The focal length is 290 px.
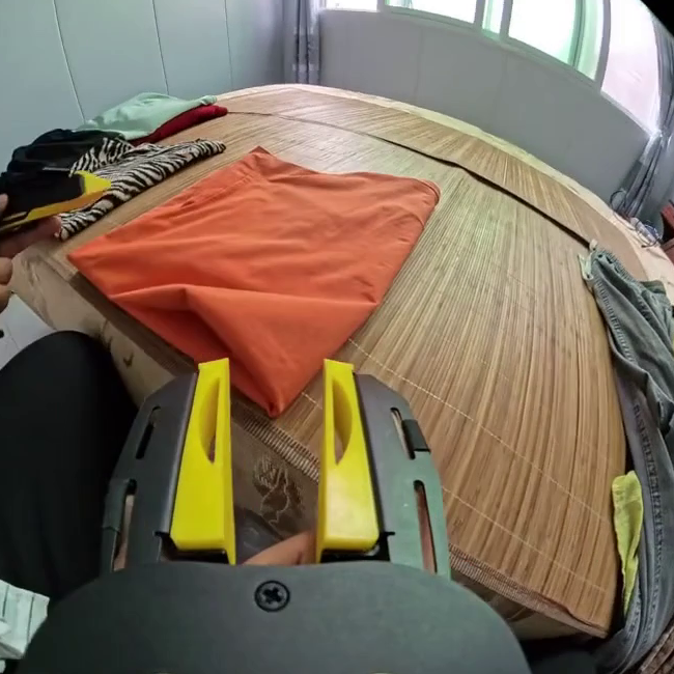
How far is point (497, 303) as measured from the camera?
316 mm

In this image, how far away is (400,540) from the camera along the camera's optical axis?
57 millimetres

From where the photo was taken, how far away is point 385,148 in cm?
59.5

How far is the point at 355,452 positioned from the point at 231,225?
29.1 cm

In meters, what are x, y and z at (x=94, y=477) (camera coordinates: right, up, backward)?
(-0.186, -0.107, -0.153)

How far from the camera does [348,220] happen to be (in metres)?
0.336

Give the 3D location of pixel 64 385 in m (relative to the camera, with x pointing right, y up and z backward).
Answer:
(-0.227, -0.034, -0.168)

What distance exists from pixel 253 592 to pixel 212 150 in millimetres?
635

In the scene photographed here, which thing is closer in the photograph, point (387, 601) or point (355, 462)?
point (387, 601)

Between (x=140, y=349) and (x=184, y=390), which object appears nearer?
(x=184, y=390)

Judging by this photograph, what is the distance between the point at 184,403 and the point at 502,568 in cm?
23.2

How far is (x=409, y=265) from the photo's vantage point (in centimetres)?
32.3

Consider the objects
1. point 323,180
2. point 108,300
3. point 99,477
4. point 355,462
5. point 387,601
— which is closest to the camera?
point 387,601

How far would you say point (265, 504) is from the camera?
0.199m

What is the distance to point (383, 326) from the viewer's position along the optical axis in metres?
0.260

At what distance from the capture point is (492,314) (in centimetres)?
30.0

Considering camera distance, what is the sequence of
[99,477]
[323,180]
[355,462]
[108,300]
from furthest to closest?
[323,180] > [108,300] > [99,477] > [355,462]

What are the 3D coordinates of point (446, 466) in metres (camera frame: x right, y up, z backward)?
(0.082, -0.088, -0.188)

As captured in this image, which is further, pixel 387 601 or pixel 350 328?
pixel 350 328

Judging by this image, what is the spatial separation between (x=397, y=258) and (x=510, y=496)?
240mm

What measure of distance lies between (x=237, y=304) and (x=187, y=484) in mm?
171

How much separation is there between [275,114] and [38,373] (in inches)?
35.25

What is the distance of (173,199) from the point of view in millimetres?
314
